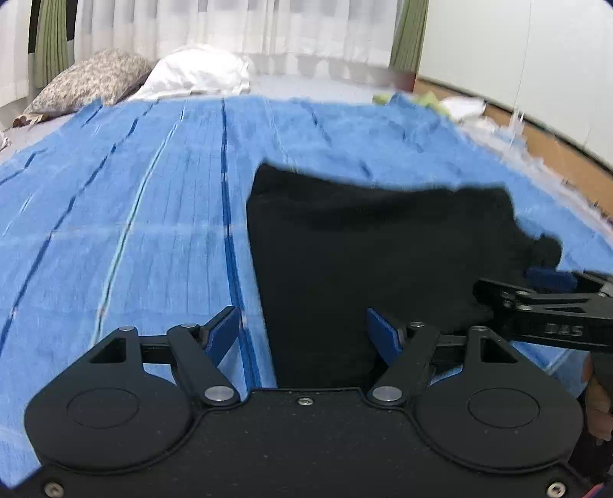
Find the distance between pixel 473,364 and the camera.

~6.4 cm

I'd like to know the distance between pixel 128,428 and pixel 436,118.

~90.3 cm

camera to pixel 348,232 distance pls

~25.7 cm

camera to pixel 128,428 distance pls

~4.1 cm

